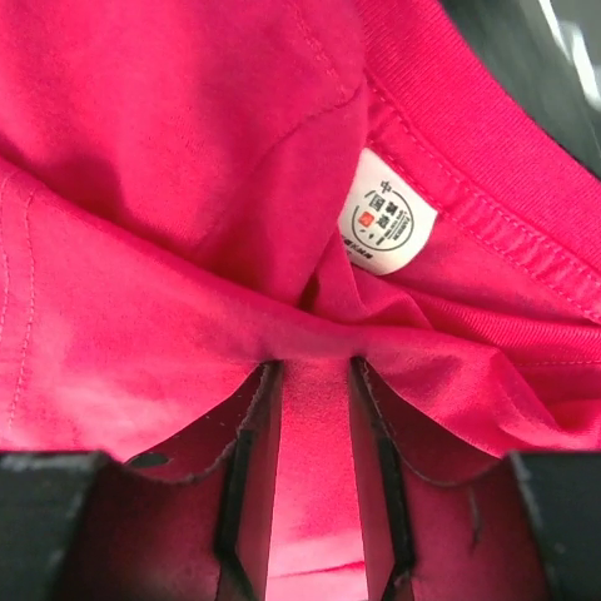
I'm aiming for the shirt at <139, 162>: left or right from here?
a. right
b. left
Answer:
b
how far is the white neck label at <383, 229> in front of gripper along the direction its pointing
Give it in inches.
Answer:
0.5 inches
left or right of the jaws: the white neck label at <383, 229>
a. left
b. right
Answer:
b
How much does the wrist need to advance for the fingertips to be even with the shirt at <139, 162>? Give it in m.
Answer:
0.019 meters
